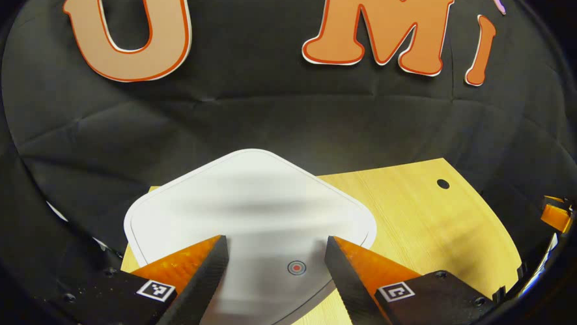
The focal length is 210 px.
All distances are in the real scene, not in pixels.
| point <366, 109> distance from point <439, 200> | 45.9 cm. |
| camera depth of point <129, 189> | 49.1 cm. |
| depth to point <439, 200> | 56.4 cm. |
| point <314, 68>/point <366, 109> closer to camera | Point <314, 68>. |
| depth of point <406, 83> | 40.7 cm. |
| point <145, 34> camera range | 22.4 cm. |
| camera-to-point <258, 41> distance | 29.3 cm. |
